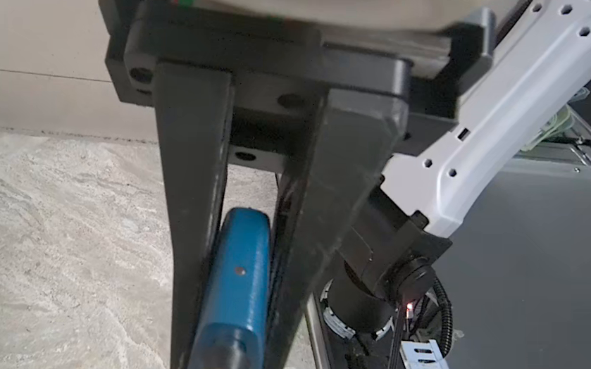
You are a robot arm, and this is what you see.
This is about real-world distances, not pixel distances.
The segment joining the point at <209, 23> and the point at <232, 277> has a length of 5.9 cm.
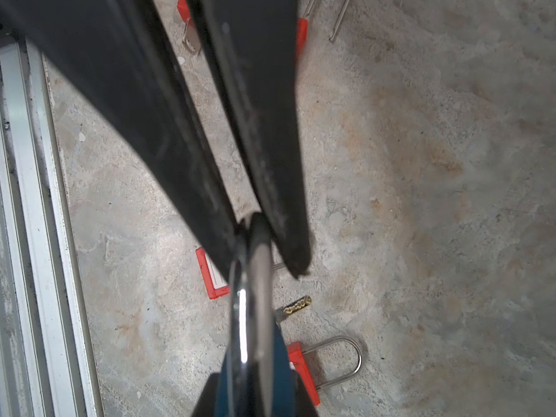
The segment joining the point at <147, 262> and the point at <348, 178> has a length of 18.1 cm.
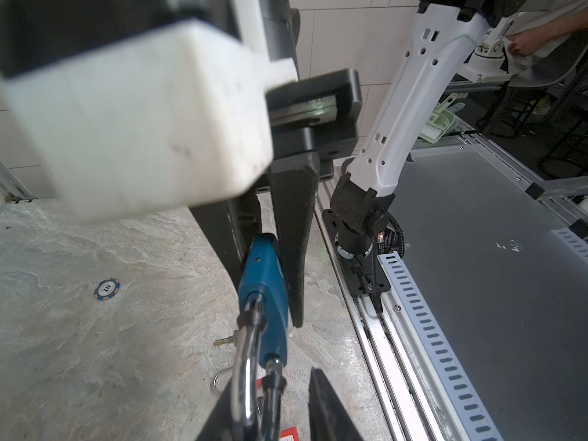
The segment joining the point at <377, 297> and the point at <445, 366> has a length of 12.3 cm.
